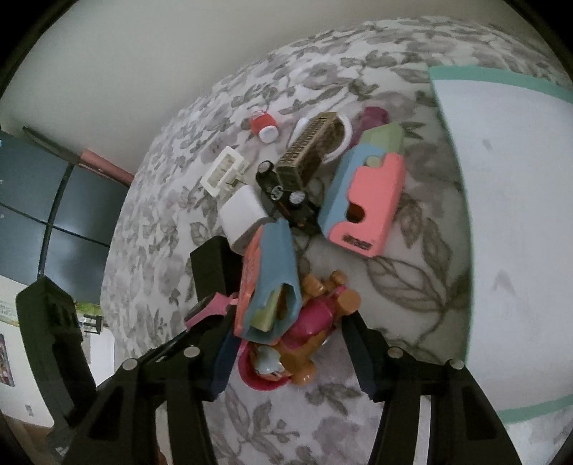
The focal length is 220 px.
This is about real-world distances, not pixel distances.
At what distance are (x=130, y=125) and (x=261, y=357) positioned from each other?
109.4 centimetres

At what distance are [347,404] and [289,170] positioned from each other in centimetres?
14.8

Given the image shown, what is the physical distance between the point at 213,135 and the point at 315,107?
19.0cm

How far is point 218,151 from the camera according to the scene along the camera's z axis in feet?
0.90

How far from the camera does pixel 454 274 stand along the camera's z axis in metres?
0.10

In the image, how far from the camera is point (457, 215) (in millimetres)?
106

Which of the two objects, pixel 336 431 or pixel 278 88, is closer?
pixel 336 431

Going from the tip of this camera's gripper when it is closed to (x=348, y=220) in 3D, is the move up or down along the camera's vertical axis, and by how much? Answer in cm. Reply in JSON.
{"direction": "up", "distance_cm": 5.5}

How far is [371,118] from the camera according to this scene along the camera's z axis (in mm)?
146

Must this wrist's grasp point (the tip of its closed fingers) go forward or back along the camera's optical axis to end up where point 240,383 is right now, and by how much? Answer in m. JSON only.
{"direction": "forward", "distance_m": 0.028}

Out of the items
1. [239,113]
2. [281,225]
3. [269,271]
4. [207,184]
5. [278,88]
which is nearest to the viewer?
[269,271]

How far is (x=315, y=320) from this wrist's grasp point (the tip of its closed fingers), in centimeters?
3.2

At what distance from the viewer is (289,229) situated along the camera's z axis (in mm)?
118

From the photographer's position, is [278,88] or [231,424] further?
[278,88]

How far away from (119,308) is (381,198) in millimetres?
540

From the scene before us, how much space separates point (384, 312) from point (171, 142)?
1.925 ft

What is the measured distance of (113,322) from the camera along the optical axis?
40.3 centimetres

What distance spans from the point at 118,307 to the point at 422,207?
58.5 cm

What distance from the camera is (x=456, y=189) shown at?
10.9 cm

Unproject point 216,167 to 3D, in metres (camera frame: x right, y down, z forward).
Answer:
(-0.079, -0.090, 0.213)

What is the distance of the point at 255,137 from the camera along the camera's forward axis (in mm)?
237

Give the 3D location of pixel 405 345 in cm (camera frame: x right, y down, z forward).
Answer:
(6.6, 5.4, 10.6)

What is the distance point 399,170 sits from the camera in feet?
0.38

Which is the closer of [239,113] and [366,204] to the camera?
[366,204]

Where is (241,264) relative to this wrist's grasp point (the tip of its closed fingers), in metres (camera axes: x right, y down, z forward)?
(-0.042, -0.026, 0.052)

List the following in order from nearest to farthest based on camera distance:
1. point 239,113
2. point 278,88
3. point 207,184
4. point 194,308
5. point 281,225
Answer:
point 281,225, point 194,308, point 207,184, point 278,88, point 239,113

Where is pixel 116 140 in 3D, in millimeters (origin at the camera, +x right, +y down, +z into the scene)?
(-933, -598, 793)
